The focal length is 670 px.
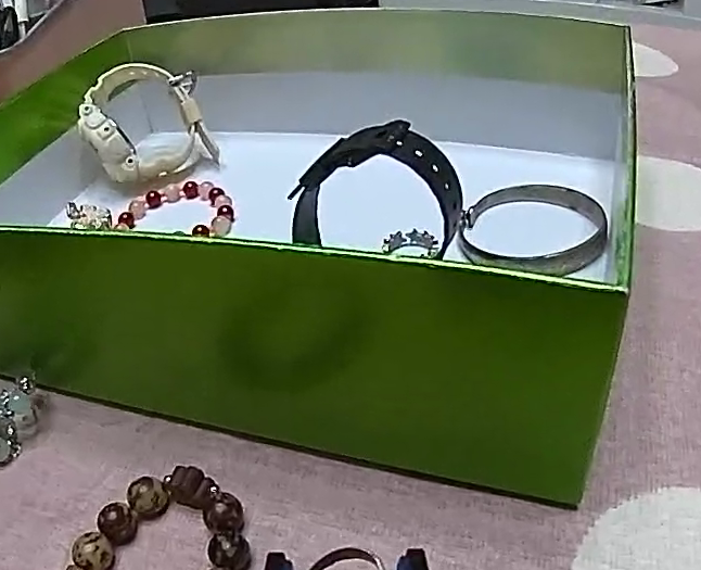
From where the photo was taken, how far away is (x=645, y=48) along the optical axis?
1.499 ft

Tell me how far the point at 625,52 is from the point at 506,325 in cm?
18.6

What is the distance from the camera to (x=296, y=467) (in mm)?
188

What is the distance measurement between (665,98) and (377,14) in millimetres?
197

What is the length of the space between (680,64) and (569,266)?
28.9 centimetres

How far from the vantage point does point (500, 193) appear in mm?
283

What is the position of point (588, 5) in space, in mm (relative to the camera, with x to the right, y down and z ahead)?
(630, -777, 1622)

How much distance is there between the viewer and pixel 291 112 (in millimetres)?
355

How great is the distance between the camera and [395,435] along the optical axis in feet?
0.560

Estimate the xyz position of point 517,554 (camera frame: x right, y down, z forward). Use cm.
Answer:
(4.3, 6.8, 15.8)

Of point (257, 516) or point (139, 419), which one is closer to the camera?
point (257, 516)

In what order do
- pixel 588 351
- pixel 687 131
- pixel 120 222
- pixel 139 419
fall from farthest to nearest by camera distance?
1. pixel 687 131
2. pixel 120 222
3. pixel 139 419
4. pixel 588 351

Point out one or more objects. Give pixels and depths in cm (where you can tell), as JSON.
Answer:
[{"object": "black watch", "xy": [377, 179]}, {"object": "cream watch", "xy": [130, 128]}, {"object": "silver bangle", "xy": [533, 229]}, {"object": "green box", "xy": [270, 339], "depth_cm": 16.4}]

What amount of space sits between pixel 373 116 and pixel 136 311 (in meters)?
0.202

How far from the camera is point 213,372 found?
0.182 metres

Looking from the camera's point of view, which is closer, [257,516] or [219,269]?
[219,269]

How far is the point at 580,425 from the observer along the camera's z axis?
14.5cm

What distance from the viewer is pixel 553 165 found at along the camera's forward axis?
308mm
